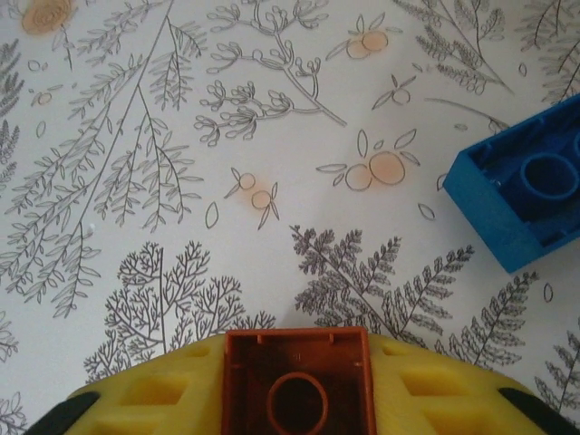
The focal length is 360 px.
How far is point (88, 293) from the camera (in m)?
0.12
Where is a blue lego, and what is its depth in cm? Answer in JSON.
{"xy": [521, 195], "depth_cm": 8.9}
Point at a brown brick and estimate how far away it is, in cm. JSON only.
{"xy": [297, 362], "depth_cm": 8.9}
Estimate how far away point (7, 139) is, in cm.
14.7
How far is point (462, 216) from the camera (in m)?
0.11
